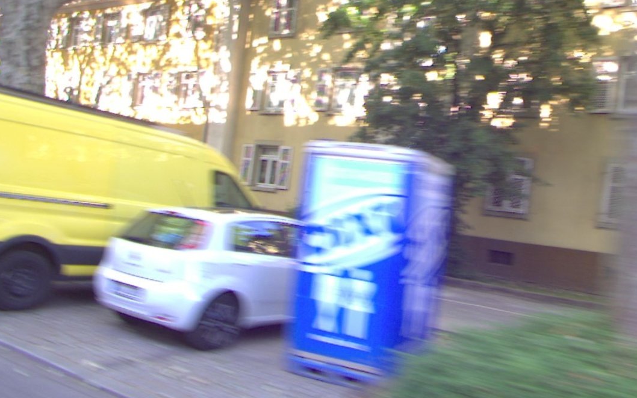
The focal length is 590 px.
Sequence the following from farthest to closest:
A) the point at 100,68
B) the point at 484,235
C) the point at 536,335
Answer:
the point at 100,68 > the point at 484,235 > the point at 536,335

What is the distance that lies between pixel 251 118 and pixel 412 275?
64.8ft

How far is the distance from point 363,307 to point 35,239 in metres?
4.35

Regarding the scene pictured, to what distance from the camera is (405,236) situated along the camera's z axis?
5.52 m

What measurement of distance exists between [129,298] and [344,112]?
53.2 feet

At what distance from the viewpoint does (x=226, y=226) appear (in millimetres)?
6803

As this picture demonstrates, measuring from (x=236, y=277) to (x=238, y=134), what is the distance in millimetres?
18902

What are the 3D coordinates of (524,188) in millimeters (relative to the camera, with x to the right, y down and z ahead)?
(6100, -318, 17015)

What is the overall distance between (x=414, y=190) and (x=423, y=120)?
962cm

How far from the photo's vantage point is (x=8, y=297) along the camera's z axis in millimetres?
7454

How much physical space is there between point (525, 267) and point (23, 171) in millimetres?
13477

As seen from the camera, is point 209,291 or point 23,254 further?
point 23,254

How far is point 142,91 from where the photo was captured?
2944 cm

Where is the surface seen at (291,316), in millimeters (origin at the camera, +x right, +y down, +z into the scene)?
(-325, 1394, 7365)

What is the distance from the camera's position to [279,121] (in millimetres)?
23752

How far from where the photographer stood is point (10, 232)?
294 inches

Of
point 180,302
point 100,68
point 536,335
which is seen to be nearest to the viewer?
point 536,335

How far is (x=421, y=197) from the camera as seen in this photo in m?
5.70

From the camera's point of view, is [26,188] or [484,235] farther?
[484,235]

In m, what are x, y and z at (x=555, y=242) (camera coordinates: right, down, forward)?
(6.83, 1.21, 16.36)

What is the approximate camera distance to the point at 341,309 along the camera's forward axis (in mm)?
5714

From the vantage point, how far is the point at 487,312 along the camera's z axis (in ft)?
34.8

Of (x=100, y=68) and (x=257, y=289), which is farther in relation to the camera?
(x=100, y=68)
